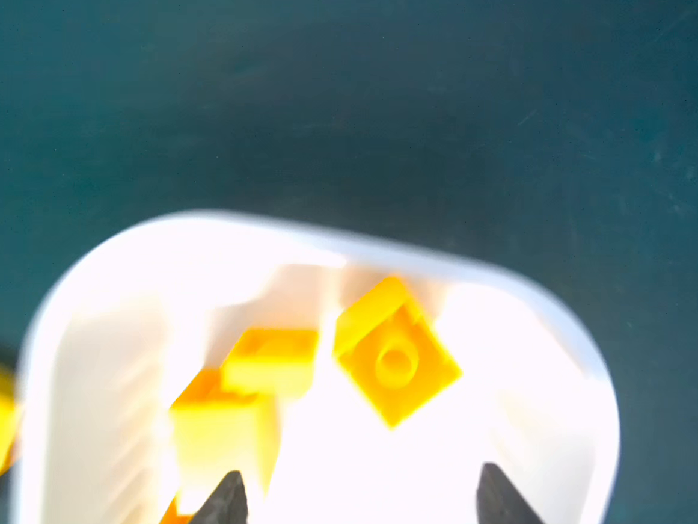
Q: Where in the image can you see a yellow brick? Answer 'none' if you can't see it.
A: (x=394, y=354)
